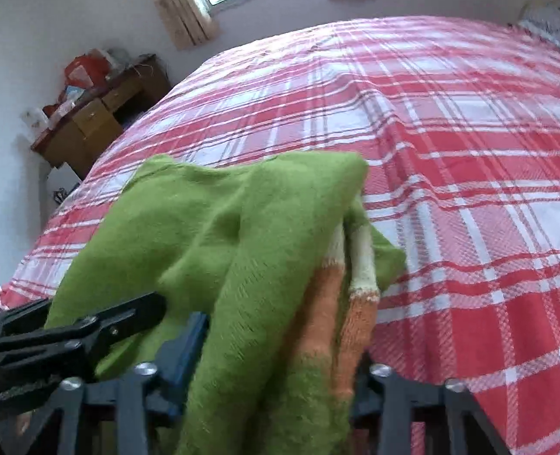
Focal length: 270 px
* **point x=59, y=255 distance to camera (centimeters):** 27.4
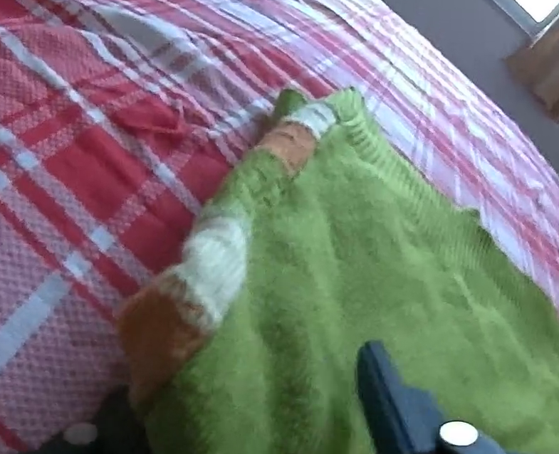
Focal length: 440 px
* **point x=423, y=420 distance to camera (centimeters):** 8.3
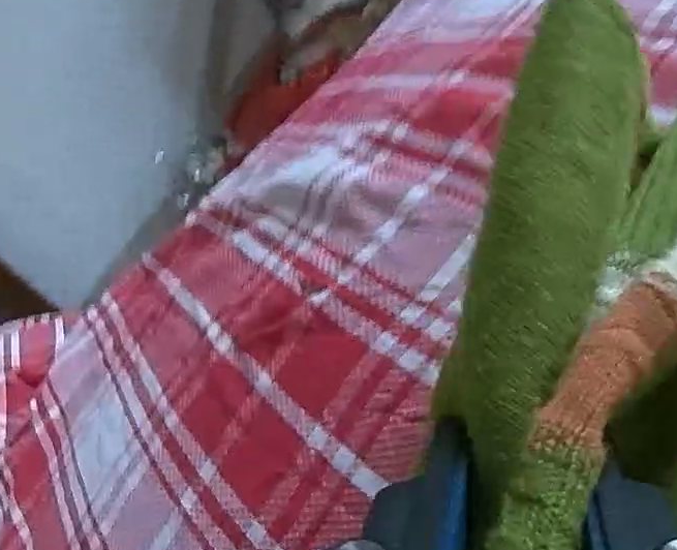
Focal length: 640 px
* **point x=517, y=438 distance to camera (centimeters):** 10.2
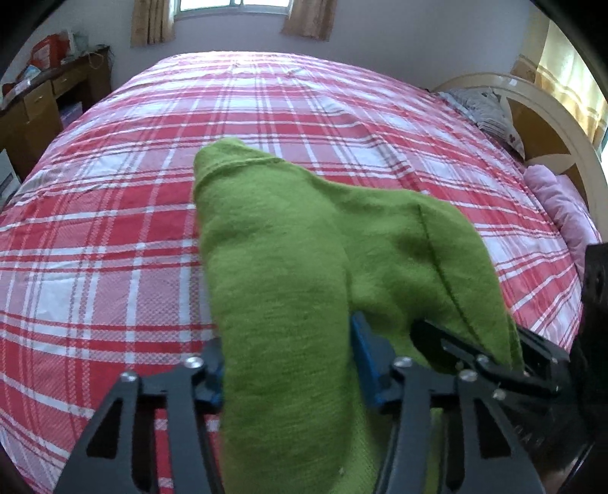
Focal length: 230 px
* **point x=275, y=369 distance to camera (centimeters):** 7.6
